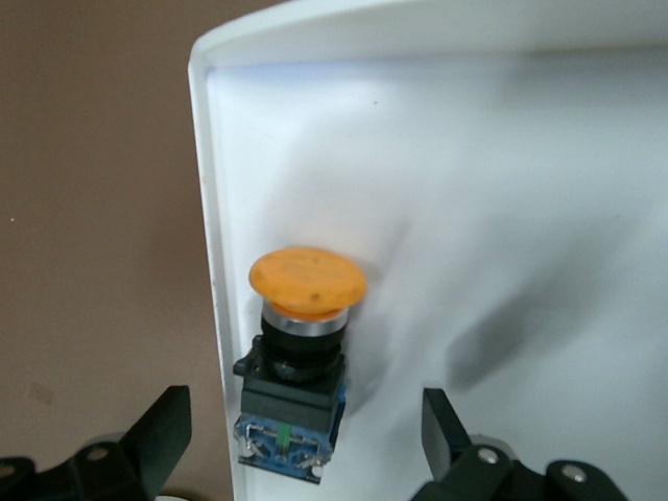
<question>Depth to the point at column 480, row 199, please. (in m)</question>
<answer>roughly 0.132 m</answer>
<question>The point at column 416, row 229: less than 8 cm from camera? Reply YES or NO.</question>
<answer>NO</answer>
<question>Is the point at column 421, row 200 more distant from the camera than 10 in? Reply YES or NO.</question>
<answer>NO</answer>
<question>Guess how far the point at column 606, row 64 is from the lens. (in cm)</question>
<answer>roughly 11.4 cm</answer>
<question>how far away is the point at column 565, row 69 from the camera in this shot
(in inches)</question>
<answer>roughly 4.6 in</answer>
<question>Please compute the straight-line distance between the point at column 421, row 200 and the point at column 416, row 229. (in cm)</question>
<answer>roughly 1.0 cm</answer>
